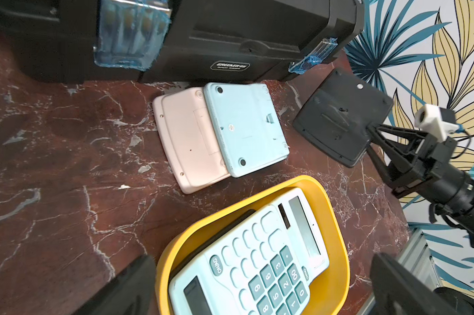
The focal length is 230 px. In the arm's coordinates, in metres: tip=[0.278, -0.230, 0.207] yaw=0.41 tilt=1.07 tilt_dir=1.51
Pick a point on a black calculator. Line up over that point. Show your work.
Black calculator: at (339, 119)
Where the gripper would land: (141, 253)
Offset right in the image ≈ 0.241 m
Offset up in the image ≈ 0.185 m
Image right, in the arm's axes = (cos(yaw), sin(yaw)) = (cos(0.41), sin(0.41)) = (0.917, 0.399)
Image up, in the arm's axes = (-sin(yaw), cos(yaw)) = (-0.399, 0.917)
Move = offset right * image right + offset up * image up = 0.241 * (0.917, 0.399) + 0.185 * (-0.399, 0.917) = (0.147, 0.266) m
Target = tip + move = (0.278, -0.230) + (0.147, 0.266) = (0.425, 0.036) m
Length of the move = sqrt(0.147^2 + 0.266^2) = 0.304 m
Lined up before moving (within 0.02 m)? 0.304 >= 0.02, so no
